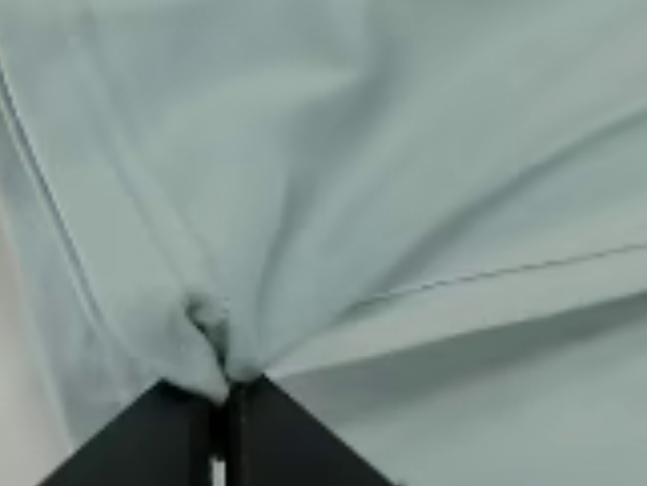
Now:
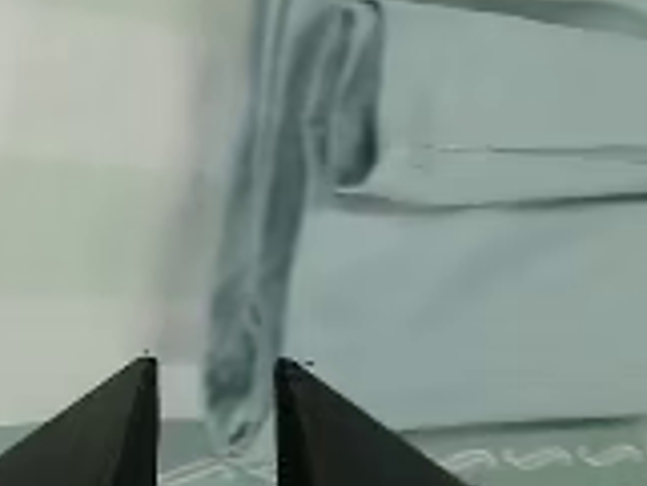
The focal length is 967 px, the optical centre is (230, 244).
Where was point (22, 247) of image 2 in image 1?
out of view
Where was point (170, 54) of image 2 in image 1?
out of view
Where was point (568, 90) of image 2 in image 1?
out of view
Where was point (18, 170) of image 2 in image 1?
out of view
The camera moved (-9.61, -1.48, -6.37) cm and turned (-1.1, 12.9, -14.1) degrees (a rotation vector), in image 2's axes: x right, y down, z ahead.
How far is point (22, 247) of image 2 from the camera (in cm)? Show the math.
In image 1: out of view, so can't triangulate
Estimated depth ≈ 25.7 cm
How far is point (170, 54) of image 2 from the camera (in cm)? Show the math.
In image 1: out of view, so can't triangulate
Estimated depth ≈ 25.3 cm
